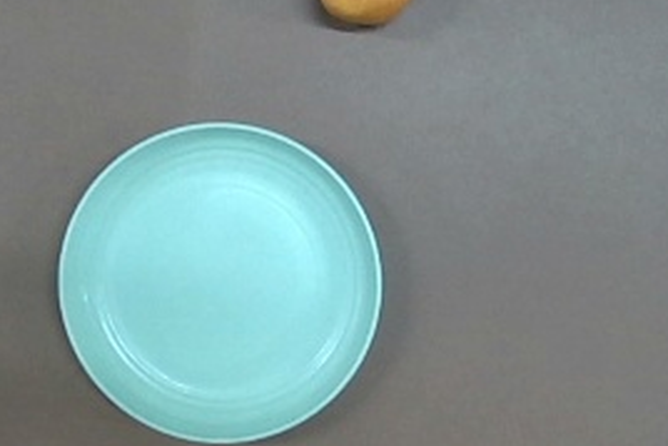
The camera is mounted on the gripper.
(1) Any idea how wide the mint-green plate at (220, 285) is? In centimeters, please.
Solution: 19.6
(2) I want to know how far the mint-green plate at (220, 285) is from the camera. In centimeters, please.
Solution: 60.4
